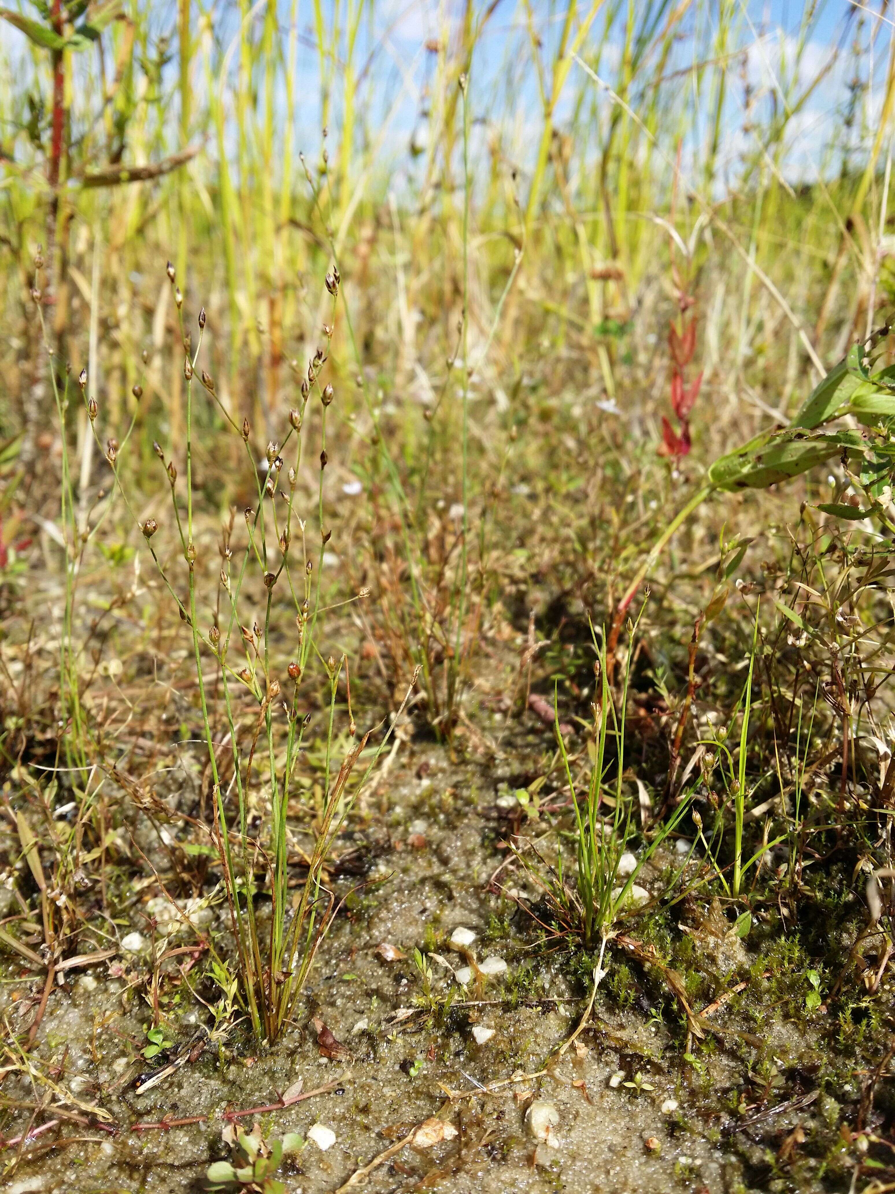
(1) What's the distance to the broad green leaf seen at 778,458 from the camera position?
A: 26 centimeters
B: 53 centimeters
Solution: A
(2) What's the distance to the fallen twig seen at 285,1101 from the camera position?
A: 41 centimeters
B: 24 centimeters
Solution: B
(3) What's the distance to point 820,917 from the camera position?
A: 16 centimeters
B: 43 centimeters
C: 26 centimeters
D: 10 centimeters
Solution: C
